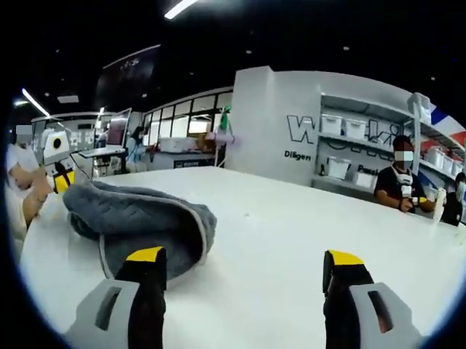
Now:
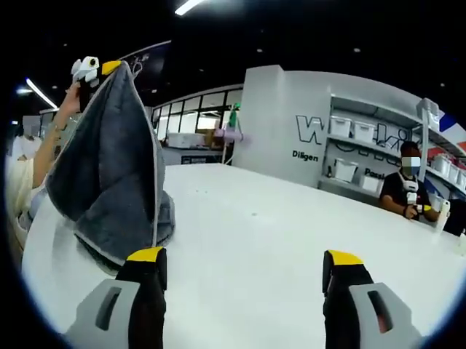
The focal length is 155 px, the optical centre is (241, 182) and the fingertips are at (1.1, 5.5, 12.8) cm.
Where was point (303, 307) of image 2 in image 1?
[303, 308]
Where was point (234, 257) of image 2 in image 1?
[230, 259]
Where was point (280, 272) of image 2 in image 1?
[277, 273]
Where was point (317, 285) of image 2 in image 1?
[318, 285]
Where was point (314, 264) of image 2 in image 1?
[312, 264]
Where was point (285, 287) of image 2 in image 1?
[283, 289]
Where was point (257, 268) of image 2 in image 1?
[253, 270]
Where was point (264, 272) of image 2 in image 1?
[261, 274]
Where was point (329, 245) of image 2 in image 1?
[326, 244]
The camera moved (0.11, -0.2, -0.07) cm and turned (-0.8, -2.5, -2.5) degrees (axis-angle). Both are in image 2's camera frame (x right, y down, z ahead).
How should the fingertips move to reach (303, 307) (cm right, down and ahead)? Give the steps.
Match in image 1: (303, 308)
Lens distortion: too large to triangulate
Depth ~ 13.7 cm
Right of the camera ~ 8.0 cm
Down from the camera ~ 16.3 cm
From the fingertips = (right, down, depth) - fingertips = (8.0, 16.3, 13.7) - (1.1, 5.5, 12.8) = (6.9, 10.8, 0.9) cm
If I closed now, would that point be between the fingertips? no
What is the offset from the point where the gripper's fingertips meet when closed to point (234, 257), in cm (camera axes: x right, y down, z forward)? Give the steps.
Match in image 1: (230, 259)
Lens distortion: small
Without the rotation = (230, 259) rotated by (0.8, 2.5, 2.5) degrees = (234, 256)
Disparity in y = 256 - 257 = -1 px, too small to triangulate
Depth ~ 23.6 cm
Right of the camera ~ -1.2 cm
Down from the camera ~ 12.5 cm
From the fingertips = (right, down, depth) - fingertips = (-1.2, 12.5, 23.6) - (1.1, 5.5, 12.8) = (-2.3, 7.0, 10.8) cm
If I closed now, would that point be between the fingertips? no
